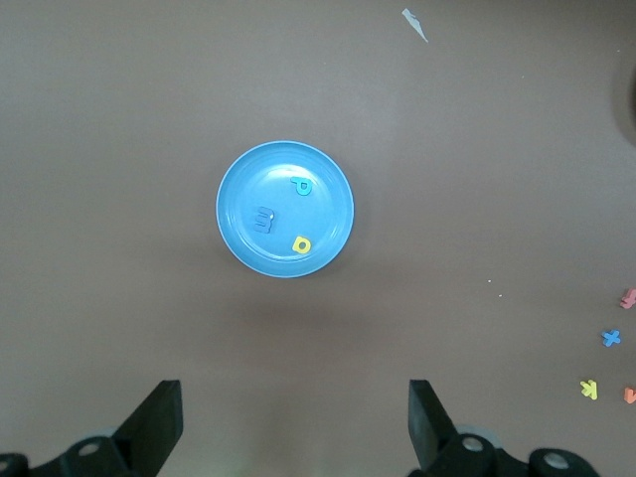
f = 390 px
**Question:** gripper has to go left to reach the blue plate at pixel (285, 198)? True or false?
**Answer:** true

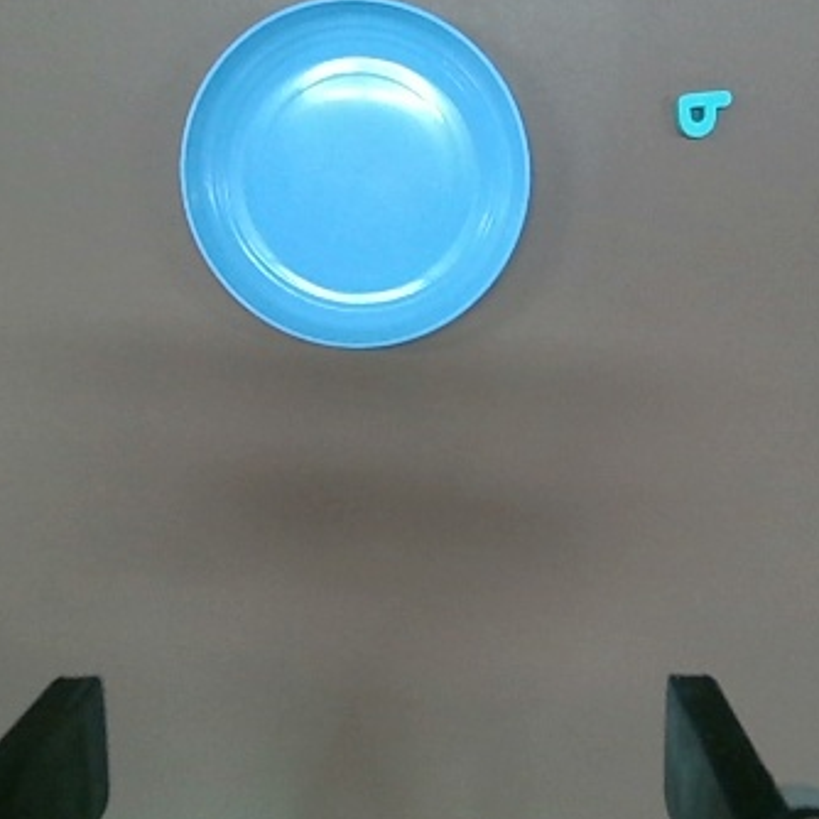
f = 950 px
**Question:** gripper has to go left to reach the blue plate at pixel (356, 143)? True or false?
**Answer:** true

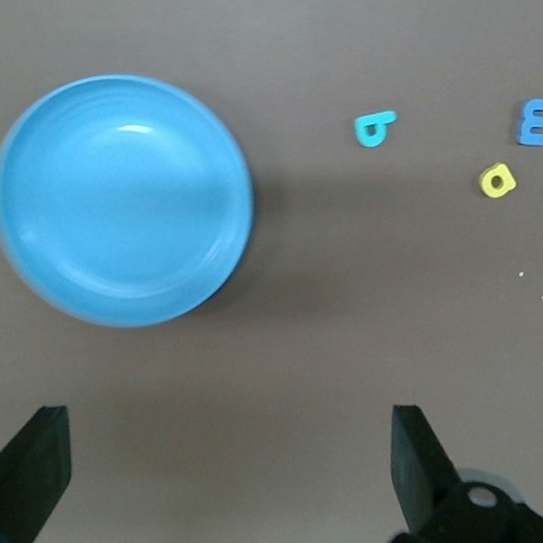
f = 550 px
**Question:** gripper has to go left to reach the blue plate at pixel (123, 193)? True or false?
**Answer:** true

